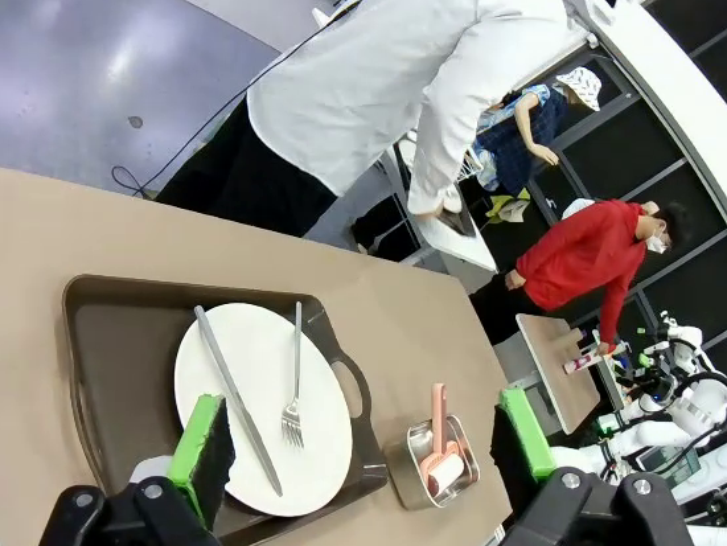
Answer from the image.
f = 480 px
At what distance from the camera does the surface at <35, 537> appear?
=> 267 millimeters
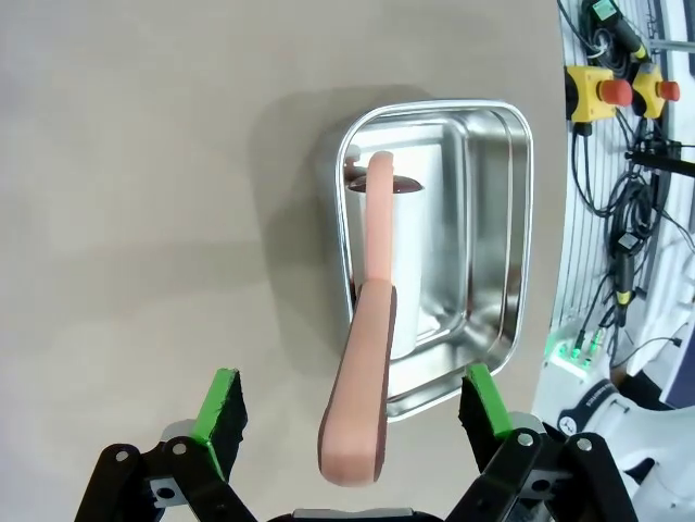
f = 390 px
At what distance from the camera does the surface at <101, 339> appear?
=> 199 millimeters
